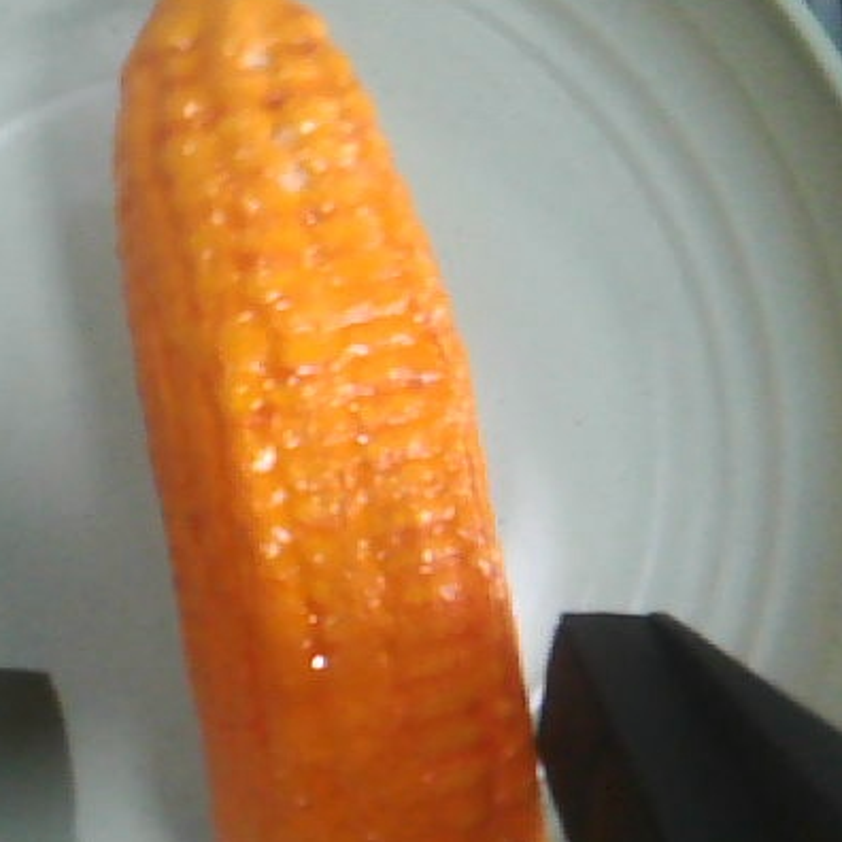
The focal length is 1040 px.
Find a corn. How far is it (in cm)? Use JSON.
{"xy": [347, 628], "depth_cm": 10.8}
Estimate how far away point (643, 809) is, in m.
0.08
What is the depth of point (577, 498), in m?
0.16
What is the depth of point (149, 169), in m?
0.11
